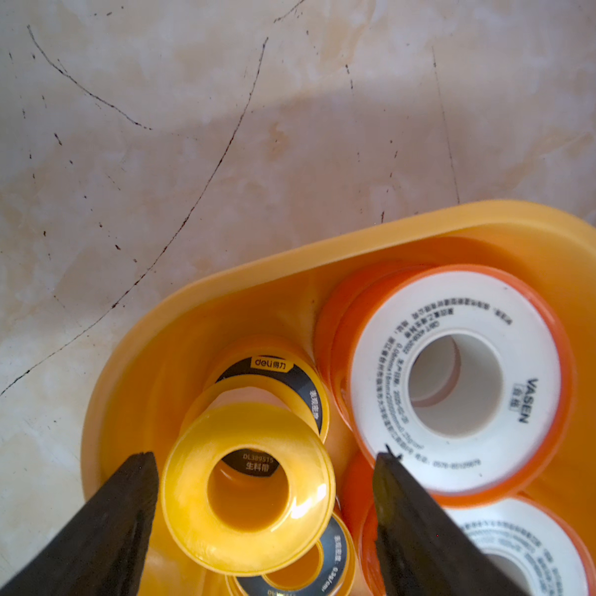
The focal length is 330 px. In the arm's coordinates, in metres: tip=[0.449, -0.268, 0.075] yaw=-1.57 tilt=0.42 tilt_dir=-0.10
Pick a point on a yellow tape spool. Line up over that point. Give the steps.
Yellow tape spool: at (194, 495)
Spot straight below the gripper: (255, 459)
Gap right in the picture ≈ -0.018 m
Gap up in the picture ≈ -0.010 m
Picture right, in the arm's axes = (cos(yaw), sin(yaw)) = (cos(-1.57), sin(-1.57)) = (0.001, -1.000)
Picture up, in the arm's axes = (-sin(yaw), cos(yaw)) = (1.000, 0.001)
Move = gap right * picture right + gap up * picture up = -0.018 * (0.001, -1.000) + (-0.010) * (1.000, 0.001) = (-0.010, 0.018) m
Target = tip + move = (0.449, -0.268) + (-0.010, 0.018) = (0.439, -0.250) m
Length of the move = sqrt((-0.010)^2 + 0.018^2) = 0.021 m
Lined up before the move (within 0.02 m)? 0.021 >= 0.02, so no
